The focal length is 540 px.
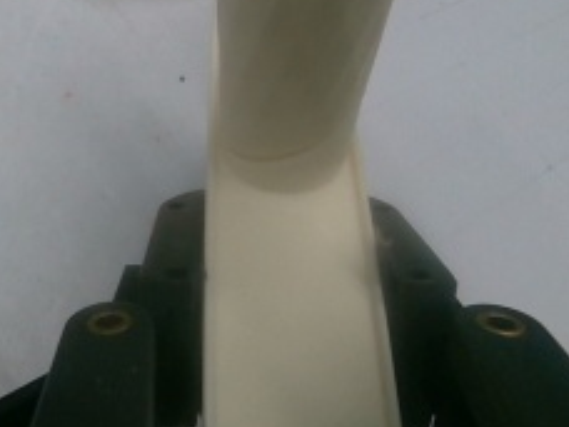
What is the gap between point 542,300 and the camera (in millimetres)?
217

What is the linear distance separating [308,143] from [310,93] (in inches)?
0.46

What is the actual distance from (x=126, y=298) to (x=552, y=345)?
2.29 inches

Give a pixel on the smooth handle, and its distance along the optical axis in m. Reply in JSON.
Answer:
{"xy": [300, 335], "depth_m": 0.080}

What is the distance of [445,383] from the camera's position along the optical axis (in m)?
0.07

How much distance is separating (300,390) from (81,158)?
0.14 meters

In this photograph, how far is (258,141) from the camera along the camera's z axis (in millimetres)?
95

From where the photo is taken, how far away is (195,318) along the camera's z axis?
0.08m

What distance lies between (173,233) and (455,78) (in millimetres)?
200

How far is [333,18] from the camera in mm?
75

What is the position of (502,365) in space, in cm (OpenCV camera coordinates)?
(2.5, 1.8, 6.6)

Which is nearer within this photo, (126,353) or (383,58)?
(126,353)

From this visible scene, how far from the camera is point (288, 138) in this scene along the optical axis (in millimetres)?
94

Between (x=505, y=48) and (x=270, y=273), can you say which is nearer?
(x=270, y=273)

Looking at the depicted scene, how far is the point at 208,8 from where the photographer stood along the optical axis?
0.764 ft

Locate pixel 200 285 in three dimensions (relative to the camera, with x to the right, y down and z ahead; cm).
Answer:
(-1.3, 1.1, 8.4)

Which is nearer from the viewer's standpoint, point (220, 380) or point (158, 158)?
point (220, 380)

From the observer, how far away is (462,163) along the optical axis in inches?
9.25
